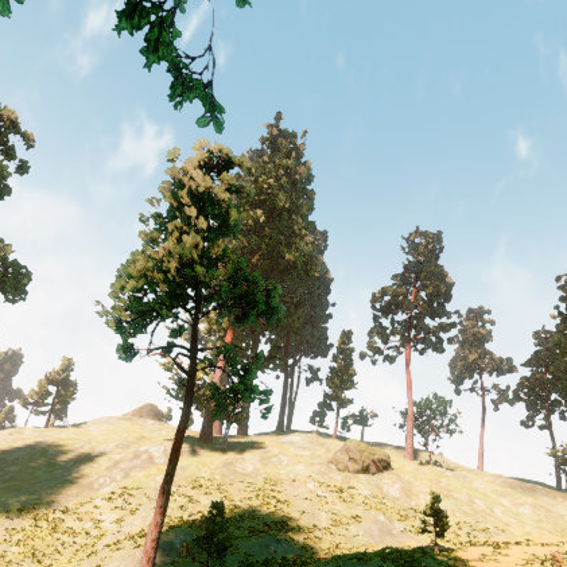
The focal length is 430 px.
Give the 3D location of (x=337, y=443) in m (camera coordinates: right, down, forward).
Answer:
(6.65, 19.77, 50.26)

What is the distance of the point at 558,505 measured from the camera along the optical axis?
38.3 m

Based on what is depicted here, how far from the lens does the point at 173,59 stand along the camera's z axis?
520cm

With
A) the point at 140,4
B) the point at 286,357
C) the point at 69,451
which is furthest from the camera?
the point at 286,357

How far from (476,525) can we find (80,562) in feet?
93.1

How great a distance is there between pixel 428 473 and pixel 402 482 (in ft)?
20.2

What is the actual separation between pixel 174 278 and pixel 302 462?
28.3m

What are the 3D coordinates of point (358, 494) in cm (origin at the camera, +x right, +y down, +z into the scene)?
(637, 1784, 3387)

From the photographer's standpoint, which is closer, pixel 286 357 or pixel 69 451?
pixel 69 451

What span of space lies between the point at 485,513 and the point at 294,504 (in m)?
16.8

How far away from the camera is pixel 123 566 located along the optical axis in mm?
21037

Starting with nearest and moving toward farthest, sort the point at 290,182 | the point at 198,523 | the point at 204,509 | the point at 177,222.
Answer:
the point at 177,222
the point at 198,523
the point at 204,509
the point at 290,182

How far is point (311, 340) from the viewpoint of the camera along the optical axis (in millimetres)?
70890

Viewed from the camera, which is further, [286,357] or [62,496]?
[286,357]

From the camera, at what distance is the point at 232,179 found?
25705 millimetres

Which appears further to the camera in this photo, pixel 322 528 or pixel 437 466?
pixel 437 466

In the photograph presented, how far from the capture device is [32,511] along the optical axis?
3006 cm

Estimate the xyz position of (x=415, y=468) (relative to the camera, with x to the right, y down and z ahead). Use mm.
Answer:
(14291, 20006, 43674)

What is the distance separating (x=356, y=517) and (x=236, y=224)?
74.4ft

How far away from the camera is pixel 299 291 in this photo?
6682 centimetres

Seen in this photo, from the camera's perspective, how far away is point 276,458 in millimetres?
41060

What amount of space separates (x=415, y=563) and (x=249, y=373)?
1097 cm

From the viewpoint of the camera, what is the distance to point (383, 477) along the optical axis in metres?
38.9
